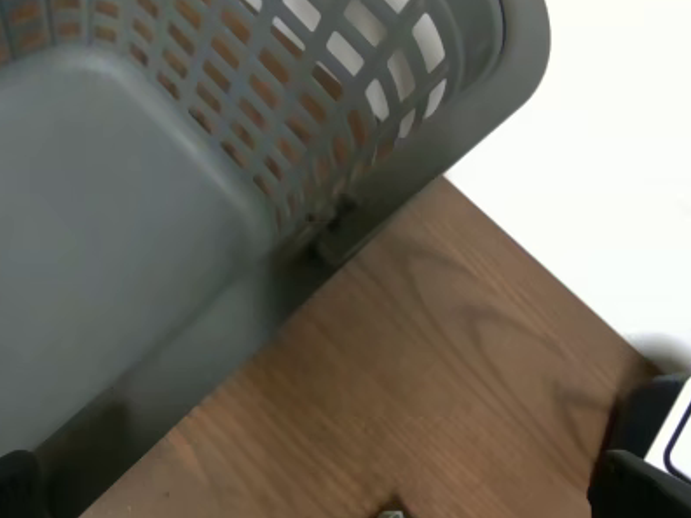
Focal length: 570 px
Counting only the direction the gripper points, the grey basket located at (77, 152) is ahead of the jaw tips by 319 millimetres.
